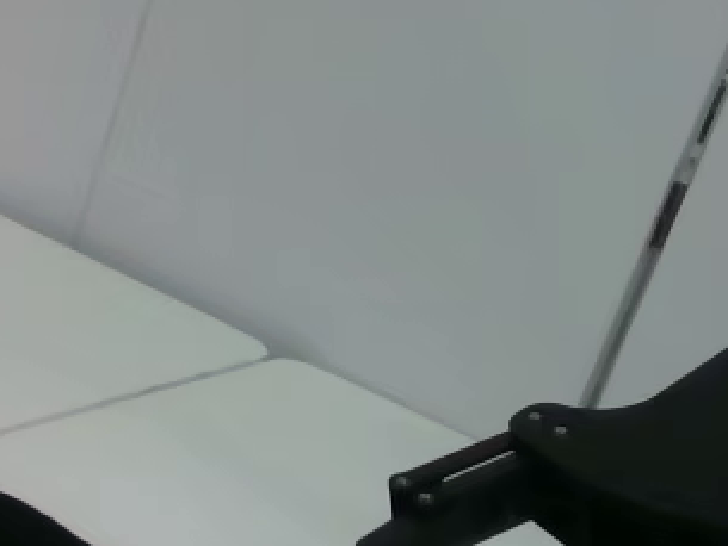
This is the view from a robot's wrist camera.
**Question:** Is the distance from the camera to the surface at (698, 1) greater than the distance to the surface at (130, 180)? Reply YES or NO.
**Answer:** NO

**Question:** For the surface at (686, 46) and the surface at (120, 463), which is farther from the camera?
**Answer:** My answer is the surface at (686, 46).

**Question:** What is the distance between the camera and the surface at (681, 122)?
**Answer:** Close to 0.873 m.

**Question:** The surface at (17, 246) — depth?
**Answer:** 0.973 m, roughly.

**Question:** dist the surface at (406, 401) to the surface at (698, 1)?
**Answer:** It's about 0.306 m.

